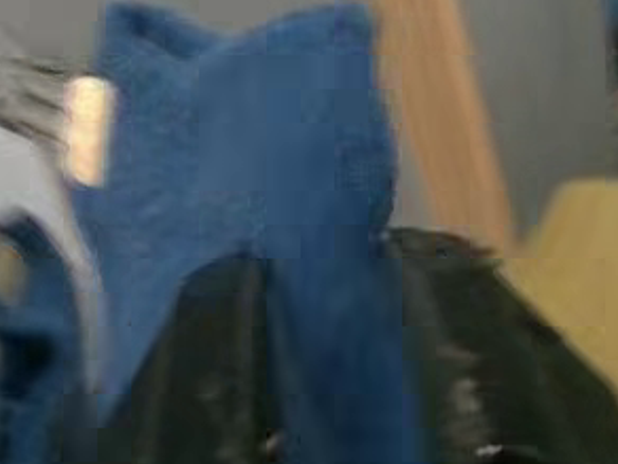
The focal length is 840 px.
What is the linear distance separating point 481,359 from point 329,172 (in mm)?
35

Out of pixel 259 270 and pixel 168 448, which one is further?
pixel 259 270

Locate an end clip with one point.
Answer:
(24, 98)

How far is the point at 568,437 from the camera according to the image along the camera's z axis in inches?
2.69

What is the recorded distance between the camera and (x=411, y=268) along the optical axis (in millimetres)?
95

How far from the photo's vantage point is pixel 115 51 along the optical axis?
13.6cm

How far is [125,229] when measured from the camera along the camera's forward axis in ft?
0.42

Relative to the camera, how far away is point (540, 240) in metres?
0.46

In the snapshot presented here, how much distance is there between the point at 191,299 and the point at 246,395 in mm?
23

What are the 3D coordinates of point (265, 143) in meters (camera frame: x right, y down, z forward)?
(-0.006, -0.012, 0.108)

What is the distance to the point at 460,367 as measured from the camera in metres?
0.07

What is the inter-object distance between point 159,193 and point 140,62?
0.078ft

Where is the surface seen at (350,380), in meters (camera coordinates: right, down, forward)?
(0.005, 0.018, 0.100)

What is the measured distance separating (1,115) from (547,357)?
0.405 feet

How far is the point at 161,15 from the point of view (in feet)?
0.45

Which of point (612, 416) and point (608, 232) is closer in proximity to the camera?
point (612, 416)

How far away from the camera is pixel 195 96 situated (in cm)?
12.0
